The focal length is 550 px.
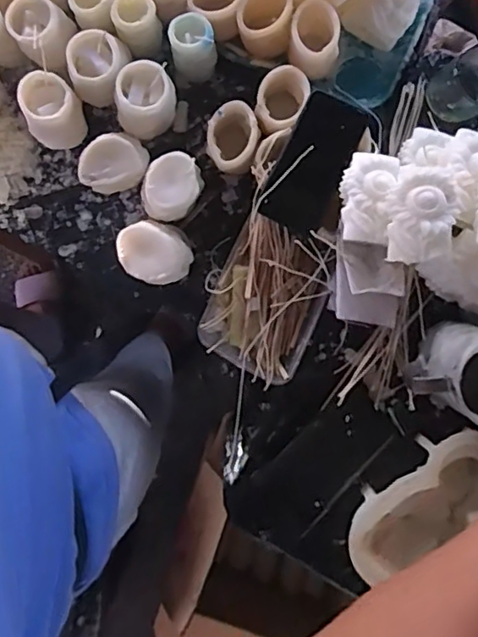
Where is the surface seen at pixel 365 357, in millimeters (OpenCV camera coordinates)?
(139, 28, 651)

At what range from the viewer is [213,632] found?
1.27 metres

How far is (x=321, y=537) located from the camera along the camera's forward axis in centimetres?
68.5

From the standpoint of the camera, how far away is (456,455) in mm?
639

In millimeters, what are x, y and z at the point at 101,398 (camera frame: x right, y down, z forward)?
(-151, 72, 668)

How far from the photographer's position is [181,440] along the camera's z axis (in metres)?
1.41

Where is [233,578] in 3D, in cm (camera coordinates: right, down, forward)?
(-1.0, 48.1, 136.5)

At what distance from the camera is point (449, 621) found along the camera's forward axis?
0.41 metres

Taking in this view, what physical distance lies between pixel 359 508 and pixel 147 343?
0.67 metres

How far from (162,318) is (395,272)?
789 millimetres

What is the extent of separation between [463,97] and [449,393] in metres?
0.30

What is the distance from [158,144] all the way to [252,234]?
0.18 metres

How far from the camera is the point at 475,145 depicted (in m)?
0.56

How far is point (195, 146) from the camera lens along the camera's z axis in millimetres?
684

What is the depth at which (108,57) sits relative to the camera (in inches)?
23.16

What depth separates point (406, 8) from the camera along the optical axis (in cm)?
60.4

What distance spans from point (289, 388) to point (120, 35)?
1.471ft

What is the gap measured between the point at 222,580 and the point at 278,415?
81.4 cm
